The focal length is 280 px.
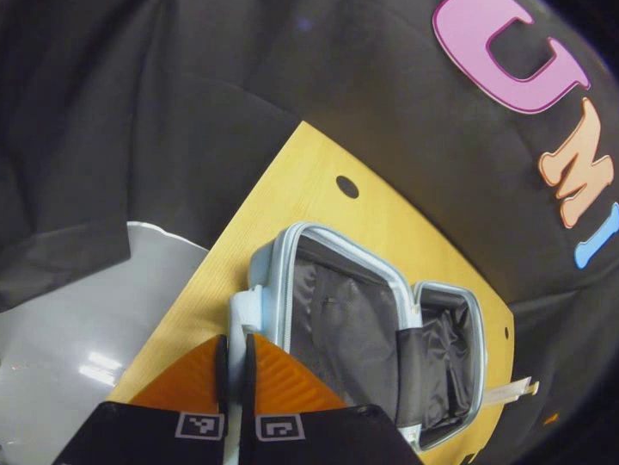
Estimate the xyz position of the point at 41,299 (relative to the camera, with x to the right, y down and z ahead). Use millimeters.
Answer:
(-810, 254, 526)

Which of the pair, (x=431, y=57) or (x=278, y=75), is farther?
(x=278, y=75)

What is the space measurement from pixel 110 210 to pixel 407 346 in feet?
2.46

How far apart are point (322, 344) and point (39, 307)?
88.5cm

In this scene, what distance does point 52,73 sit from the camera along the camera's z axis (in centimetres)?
20.5

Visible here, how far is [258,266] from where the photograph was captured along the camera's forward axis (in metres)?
0.22

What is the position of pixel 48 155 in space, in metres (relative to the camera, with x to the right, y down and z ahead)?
(-0.488, -0.175, 0.329)

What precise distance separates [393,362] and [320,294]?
124 mm

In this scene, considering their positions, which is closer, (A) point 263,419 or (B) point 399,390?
(A) point 263,419

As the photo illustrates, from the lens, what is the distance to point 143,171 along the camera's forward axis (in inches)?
25.01

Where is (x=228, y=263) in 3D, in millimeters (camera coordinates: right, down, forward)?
(-83, 36, 273)

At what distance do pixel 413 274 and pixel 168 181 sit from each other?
0.67 m

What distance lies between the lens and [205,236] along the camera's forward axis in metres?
0.92

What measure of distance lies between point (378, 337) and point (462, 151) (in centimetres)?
45.4

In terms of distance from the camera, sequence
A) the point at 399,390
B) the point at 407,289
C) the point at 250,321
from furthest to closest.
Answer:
the point at 407,289 > the point at 399,390 > the point at 250,321

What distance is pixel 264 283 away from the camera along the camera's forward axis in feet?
0.68

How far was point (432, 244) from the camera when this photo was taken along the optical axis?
2.019 ft

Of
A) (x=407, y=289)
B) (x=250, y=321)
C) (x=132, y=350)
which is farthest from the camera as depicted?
(x=132, y=350)

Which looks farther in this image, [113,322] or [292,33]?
[113,322]

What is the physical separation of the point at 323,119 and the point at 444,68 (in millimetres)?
286

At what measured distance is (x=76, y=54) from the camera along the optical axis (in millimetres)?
223

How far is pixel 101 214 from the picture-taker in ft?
1.88

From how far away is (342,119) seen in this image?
52.1 cm
